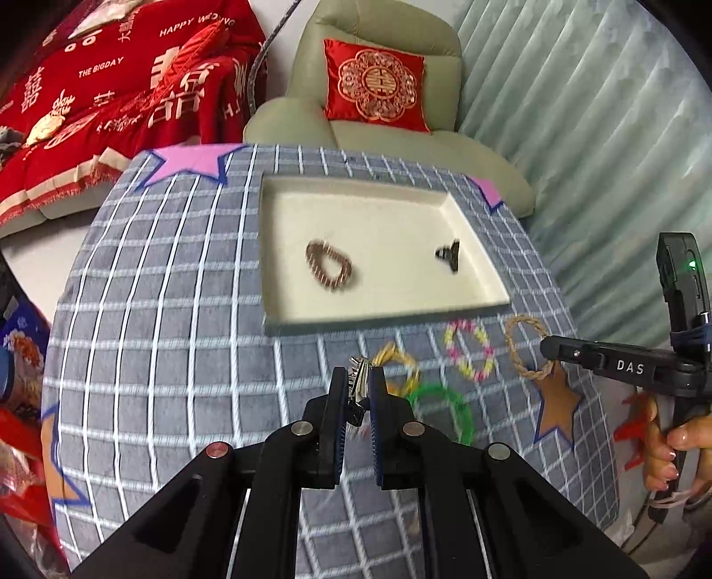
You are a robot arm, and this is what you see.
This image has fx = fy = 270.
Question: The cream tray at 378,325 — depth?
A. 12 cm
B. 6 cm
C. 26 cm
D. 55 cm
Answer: C

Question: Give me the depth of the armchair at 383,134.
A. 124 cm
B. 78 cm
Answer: B

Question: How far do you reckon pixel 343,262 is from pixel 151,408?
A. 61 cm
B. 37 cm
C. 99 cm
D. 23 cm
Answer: D

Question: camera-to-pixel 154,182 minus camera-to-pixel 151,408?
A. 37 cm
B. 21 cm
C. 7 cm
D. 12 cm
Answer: D

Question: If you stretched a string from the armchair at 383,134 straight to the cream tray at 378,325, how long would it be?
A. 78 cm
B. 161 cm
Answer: A

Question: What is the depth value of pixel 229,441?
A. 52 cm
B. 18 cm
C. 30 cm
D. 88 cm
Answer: B

